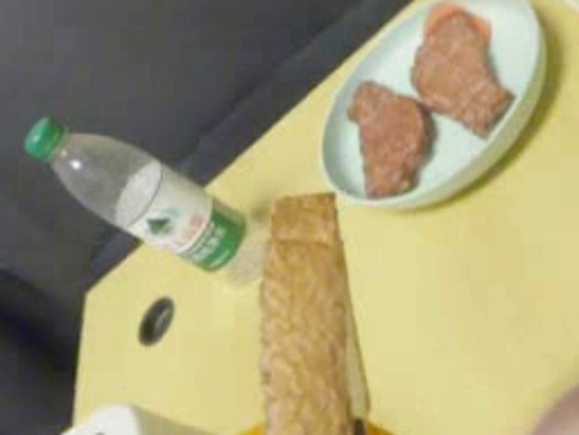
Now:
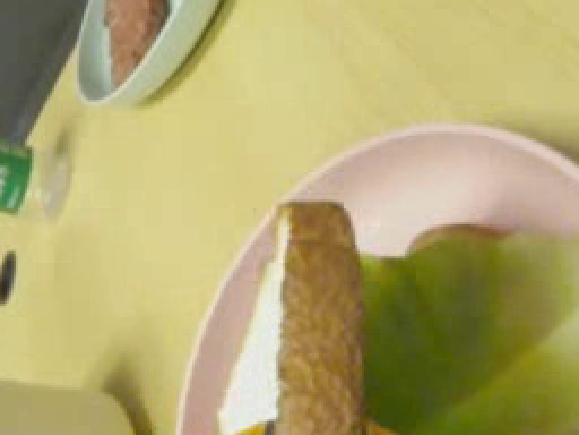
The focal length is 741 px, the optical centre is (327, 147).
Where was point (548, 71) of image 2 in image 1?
out of view
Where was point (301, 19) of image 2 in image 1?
out of view
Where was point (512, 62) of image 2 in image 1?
out of view
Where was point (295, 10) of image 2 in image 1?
out of view
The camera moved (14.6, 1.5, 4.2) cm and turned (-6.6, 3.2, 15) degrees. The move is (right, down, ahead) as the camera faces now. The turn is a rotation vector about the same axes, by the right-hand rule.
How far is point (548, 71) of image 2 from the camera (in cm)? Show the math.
Same point in image 1: out of view, so can't triangulate
Estimated depth: about 23.5 cm
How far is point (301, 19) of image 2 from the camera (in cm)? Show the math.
Same point in image 1: out of view, so can't triangulate
Estimated depth: about 37.9 cm
